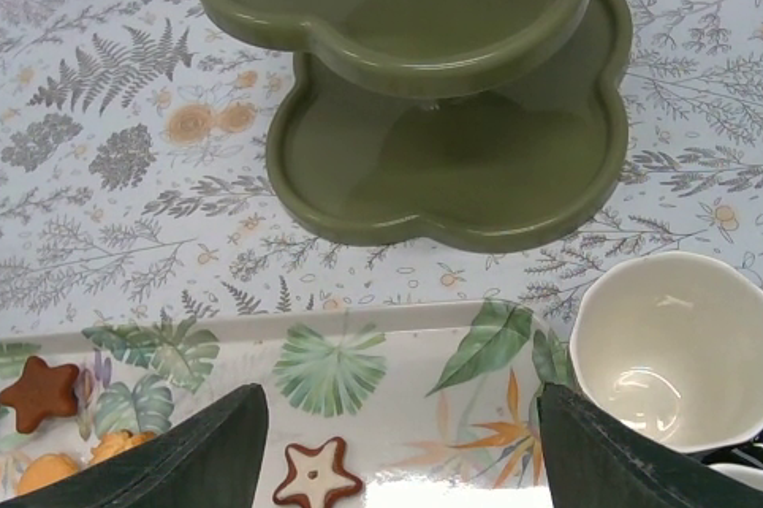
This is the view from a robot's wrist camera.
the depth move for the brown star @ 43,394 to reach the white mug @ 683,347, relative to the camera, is closer
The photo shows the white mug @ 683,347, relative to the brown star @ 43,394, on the right.
